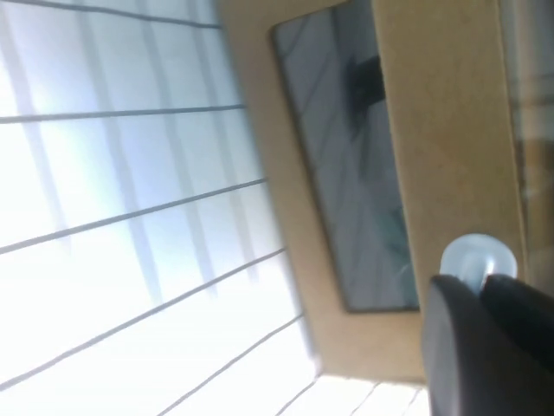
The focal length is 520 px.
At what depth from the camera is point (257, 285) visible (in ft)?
1.086

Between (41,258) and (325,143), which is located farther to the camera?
(325,143)

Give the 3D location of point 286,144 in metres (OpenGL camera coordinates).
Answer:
(0.011, 0.044, -0.329)

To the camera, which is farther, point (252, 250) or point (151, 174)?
point (252, 250)

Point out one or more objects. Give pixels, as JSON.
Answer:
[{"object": "pale translucent knob", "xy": [478, 258]}]

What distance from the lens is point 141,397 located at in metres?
0.248

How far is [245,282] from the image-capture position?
0.322m

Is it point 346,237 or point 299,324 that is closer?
point 346,237

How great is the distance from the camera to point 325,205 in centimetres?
33.0

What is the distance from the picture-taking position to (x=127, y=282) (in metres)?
0.250

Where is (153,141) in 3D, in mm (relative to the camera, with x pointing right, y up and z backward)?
(-61, 38, -275)

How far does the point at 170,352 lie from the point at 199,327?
24 millimetres

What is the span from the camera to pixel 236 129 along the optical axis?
333 mm

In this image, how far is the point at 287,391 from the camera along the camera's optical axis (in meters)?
0.342

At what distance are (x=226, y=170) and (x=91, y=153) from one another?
0.313 feet

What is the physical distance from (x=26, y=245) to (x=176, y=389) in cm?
10.6

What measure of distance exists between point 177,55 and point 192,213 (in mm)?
90

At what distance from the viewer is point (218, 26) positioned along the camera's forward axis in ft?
1.088
